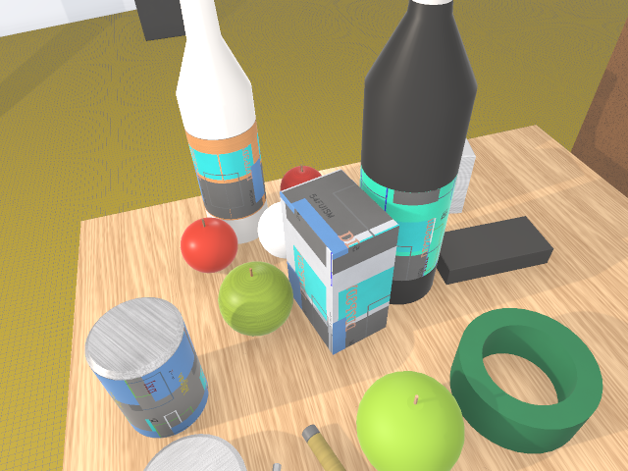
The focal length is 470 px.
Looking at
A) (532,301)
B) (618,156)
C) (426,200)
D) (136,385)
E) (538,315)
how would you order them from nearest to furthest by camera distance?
(136,385)
(426,200)
(538,315)
(532,301)
(618,156)

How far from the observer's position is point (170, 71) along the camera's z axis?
2486 mm

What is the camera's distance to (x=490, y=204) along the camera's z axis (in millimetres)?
613

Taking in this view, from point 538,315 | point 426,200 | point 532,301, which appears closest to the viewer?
point 426,200

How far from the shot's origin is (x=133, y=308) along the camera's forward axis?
1.219 ft

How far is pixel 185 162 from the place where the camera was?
6.173 feet

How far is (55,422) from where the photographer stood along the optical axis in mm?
1124

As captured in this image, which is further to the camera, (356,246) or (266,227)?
(266,227)

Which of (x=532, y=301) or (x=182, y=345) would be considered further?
(x=532, y=301)

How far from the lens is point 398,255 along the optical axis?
0.449 metres

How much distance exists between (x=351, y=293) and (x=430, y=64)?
195 mm

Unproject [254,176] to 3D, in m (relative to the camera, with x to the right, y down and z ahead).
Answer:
(-0.067, -0.067, 0.524)

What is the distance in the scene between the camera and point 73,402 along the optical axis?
0.433 metres

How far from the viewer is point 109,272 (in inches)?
21.60

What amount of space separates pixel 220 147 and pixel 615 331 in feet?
1.449

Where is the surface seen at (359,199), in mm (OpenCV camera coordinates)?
(40, -31, 404)

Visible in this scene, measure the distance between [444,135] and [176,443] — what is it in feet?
1.048

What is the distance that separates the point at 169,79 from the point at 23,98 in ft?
2.342

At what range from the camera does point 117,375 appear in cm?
33.2

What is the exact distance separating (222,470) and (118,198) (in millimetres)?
1556

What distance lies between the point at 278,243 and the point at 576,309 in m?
0.324

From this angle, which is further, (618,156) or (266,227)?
(618,156)

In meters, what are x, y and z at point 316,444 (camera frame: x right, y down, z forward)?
(0.002, 0.173, 0.386)
